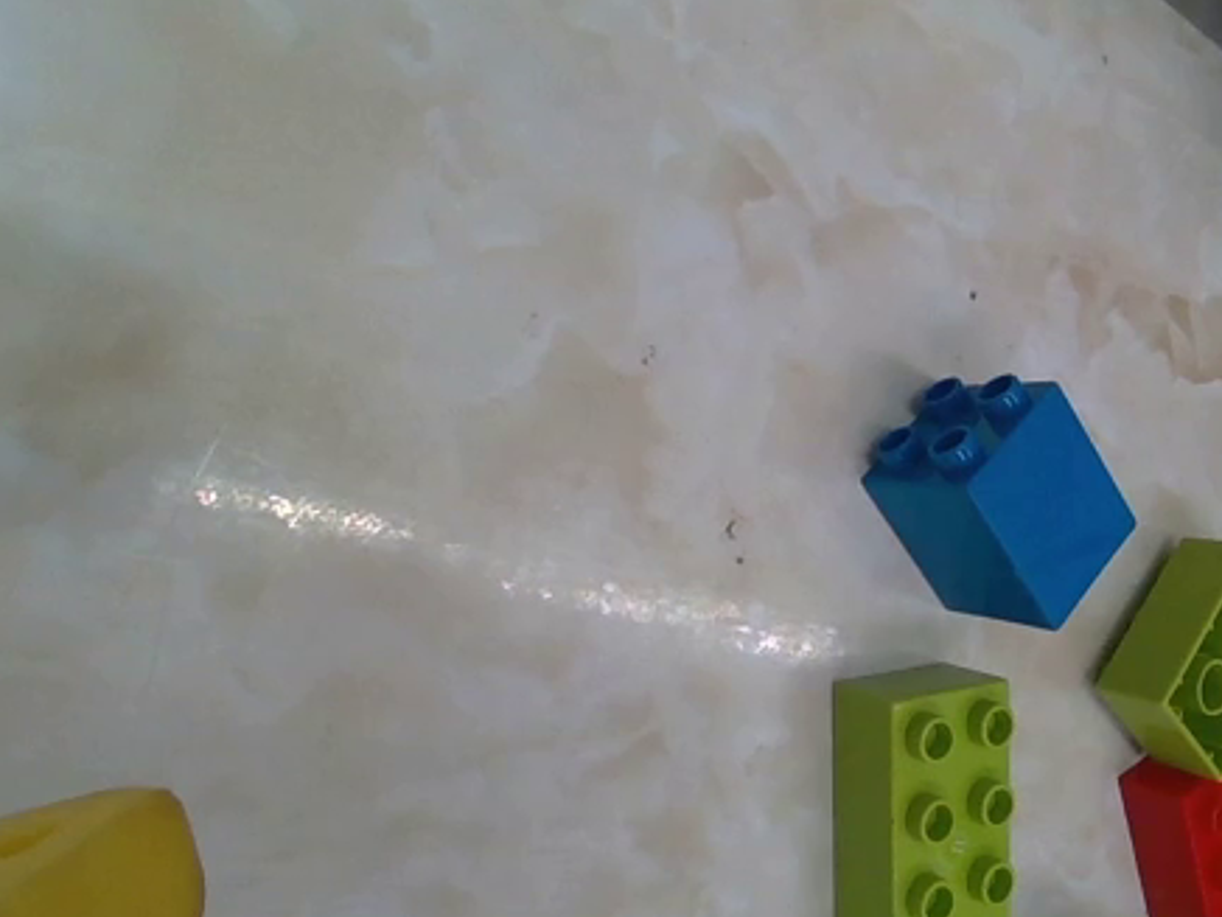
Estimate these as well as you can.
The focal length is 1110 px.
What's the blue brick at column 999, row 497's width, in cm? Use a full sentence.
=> In reality, the blue brick at column 999, row 497 is 4 cm wide.
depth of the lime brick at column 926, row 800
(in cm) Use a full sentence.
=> The depth of the lime brick at column 926, row 800 is 21 cm.
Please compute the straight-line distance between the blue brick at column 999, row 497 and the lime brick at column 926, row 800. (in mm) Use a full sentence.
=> The blue brick at column 999, row 497 and the lime brick at column 926, row 800 are 60 mm apart.
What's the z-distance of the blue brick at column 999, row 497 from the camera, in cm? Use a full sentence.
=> Looking through the camera, the blue brick at column 999, row 497 is about 21 cm away.
